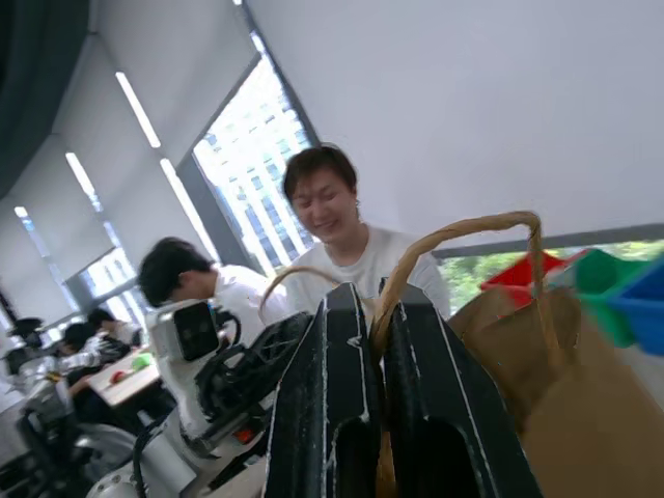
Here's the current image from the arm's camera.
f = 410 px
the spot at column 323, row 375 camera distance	6.4 centimeters
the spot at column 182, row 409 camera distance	27.3 centimeters
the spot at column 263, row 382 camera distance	27.9 centimeters
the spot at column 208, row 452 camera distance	30.3 centimeters
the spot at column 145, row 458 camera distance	31.1 centimeters
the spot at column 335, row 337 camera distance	7.1 centimeters
